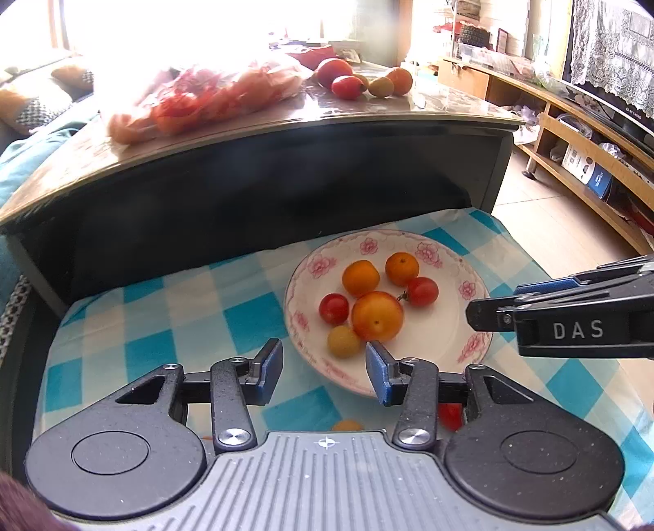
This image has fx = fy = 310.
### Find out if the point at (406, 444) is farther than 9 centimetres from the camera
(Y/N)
N

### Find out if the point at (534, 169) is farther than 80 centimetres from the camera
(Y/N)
Y

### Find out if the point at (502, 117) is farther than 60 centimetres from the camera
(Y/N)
N

